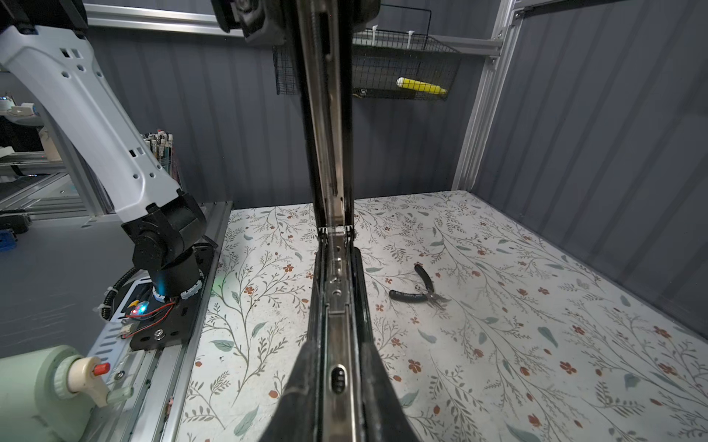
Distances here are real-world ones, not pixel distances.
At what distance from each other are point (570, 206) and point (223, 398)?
2.404ft

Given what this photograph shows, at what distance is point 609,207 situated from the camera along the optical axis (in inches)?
19.22

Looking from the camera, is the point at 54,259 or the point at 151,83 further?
the point at 151,83

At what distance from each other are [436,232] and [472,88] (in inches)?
16.94

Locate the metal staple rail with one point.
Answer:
(336, 306)

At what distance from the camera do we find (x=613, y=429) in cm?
26.8

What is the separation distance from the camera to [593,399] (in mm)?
291

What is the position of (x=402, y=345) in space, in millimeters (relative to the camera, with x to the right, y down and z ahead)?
(84, 168, 340)

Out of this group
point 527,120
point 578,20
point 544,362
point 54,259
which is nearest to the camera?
point 544,362

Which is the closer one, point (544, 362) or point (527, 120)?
point (544, 362)

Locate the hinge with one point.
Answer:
[335,229]

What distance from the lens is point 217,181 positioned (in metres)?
0.647

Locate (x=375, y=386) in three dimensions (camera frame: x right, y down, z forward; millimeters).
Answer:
(9, 40, 62)

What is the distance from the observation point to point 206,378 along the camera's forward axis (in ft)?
0.967

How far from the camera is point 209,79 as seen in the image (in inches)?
21.60

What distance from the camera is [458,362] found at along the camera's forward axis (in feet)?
1.059

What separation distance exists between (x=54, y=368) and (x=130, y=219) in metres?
0.156

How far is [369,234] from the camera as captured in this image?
0.569 metres

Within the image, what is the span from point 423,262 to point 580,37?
544mm
